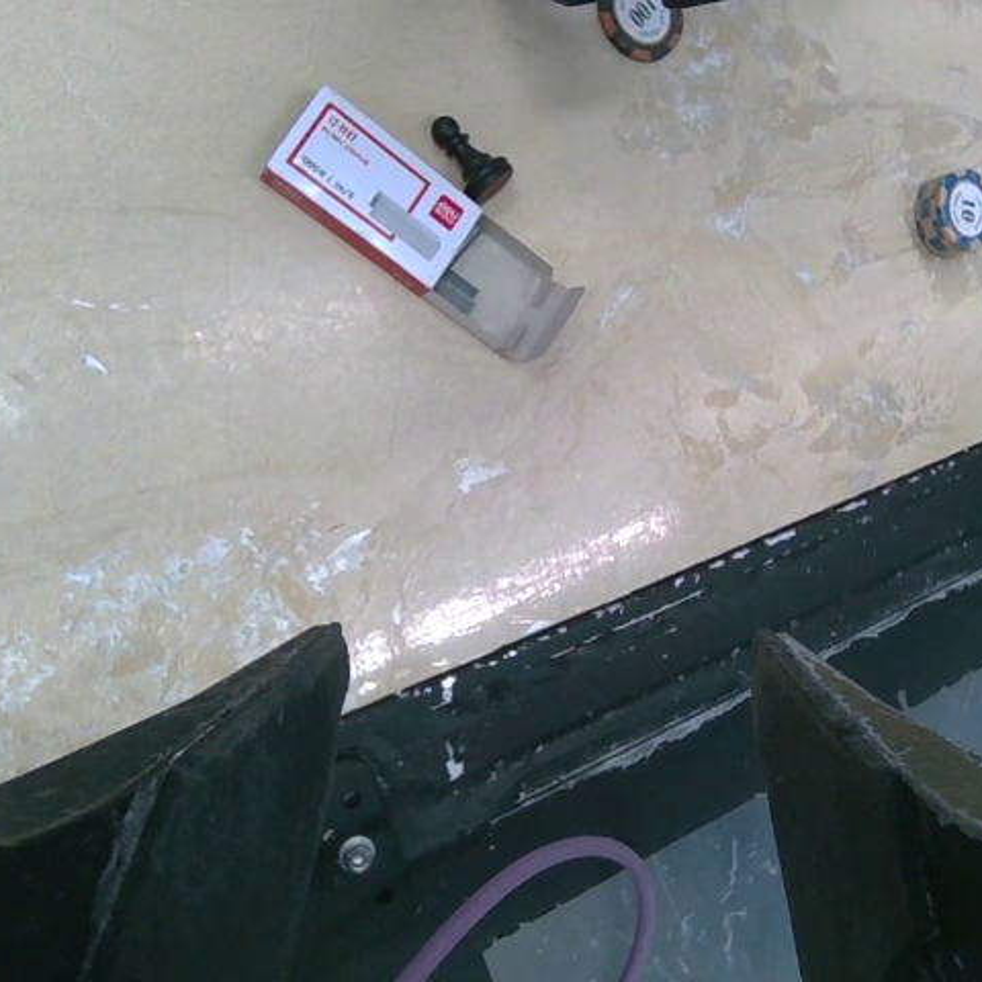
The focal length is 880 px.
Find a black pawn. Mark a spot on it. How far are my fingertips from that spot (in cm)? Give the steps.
Where the fingertips would meet: pixel (549, 643), depth ≈ 14.8 cm
Black pawn: pixel (469, 154), depth ≈ 32.4 cm
Forward = object depth − fingertip depth = 32.4 − 14.8 = 17.6 cm
Right of the fingertips ≈ -3.9 cm
Down from the fingertips ≈ -15.1 cm
Distance = √(forward² + right² + down²) = √(17.6² + (-3.9)² + (-15.1)²) = 23.5 cm
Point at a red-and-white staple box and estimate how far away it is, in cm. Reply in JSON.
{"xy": [391, 185], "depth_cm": 30.8}
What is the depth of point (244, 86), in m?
0.299
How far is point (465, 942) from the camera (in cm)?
34.1
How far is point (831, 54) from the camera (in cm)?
41.1
